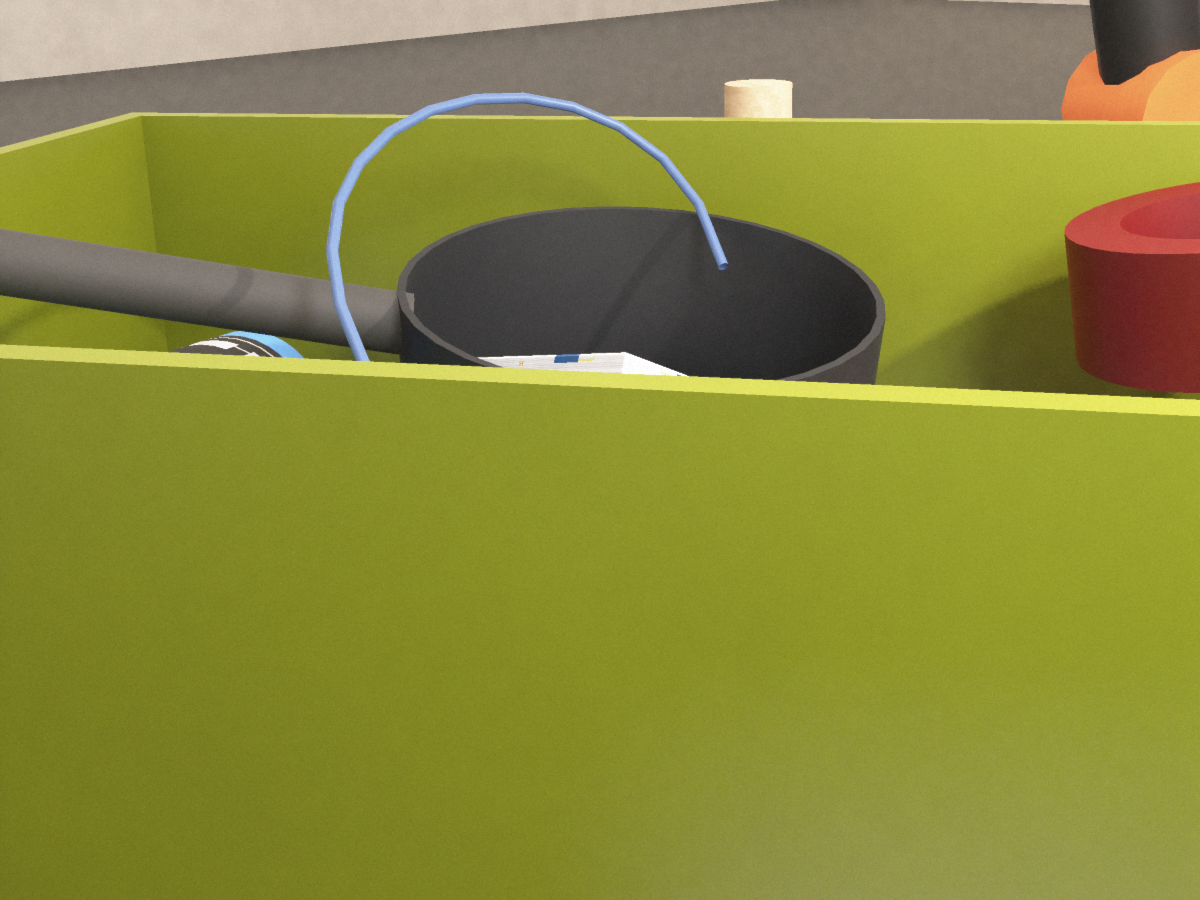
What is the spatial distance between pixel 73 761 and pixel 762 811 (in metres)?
0.17

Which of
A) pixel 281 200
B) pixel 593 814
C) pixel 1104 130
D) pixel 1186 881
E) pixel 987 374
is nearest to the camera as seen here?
pixel 1186 881

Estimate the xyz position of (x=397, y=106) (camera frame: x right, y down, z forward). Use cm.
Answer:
(-31.1, -52.7, 253.8)

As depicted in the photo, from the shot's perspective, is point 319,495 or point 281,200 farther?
point 281,200

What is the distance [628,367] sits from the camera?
0.53 meters

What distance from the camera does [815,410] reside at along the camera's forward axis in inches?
12.88

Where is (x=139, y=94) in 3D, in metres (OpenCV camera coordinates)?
(-0.774, -0.597, 2.777)

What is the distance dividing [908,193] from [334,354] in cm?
27.8

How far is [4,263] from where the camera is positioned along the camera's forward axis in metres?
0.53

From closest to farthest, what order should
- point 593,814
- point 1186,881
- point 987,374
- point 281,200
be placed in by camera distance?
1. point 1186,881
2. point 593,814
3. point 987,374
4. point 281,200

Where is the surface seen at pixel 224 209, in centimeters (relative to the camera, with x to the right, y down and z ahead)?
(-17.6, -11.3, 77.3)

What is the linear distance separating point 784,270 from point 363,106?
201.4cm

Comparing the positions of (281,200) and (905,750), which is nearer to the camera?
(905,750)

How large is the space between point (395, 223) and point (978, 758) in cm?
47.7

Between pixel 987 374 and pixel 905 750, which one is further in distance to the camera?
pixel 987 374

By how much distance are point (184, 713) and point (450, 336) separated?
267 mm

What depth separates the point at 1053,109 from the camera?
2.32 meters

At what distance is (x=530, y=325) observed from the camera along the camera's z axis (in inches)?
26.00

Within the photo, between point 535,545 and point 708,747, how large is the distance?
58 mm

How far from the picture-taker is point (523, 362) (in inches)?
22.33

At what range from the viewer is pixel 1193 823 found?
33.6cm

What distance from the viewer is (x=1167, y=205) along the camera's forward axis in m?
0.62

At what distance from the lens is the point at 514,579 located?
0.36 m
